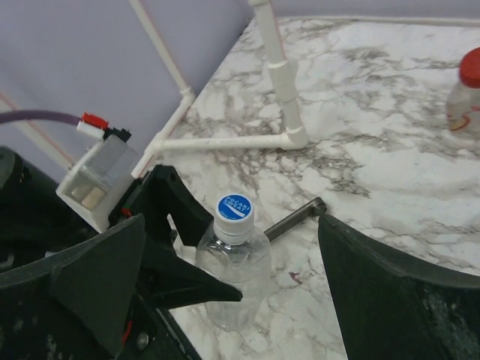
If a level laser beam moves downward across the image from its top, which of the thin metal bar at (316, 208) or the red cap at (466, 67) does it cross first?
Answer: the red cap
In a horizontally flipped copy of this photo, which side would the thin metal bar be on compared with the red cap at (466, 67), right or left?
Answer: right
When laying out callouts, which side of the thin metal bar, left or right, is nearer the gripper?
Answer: left
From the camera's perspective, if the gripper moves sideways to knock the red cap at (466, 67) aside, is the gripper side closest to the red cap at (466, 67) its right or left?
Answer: right
